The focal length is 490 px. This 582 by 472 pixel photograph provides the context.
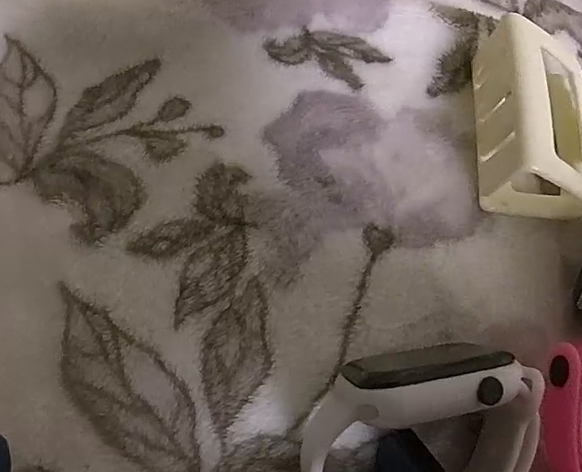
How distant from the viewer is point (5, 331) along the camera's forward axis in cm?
10.9

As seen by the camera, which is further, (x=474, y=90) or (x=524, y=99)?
(x=474, y=90)

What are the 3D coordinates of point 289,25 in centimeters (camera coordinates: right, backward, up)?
(0.2, -14.3, 6.6)

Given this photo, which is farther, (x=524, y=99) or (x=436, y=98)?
(x=436, y=98)

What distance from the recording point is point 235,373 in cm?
11.2

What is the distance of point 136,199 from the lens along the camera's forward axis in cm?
12.3

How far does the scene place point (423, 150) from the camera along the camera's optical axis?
0.134 meters

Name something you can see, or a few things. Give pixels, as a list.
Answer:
- white watch (421,437)

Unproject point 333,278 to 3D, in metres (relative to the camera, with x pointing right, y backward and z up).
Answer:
(0.011, -0.121, -0.010)

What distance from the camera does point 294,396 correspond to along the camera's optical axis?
4.40 inches

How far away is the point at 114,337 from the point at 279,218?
5.1cm

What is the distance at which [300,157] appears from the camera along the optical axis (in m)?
0.130

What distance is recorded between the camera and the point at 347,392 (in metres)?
0.090

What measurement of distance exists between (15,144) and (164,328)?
2.79 inches

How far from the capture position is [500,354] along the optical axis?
0.091 metres
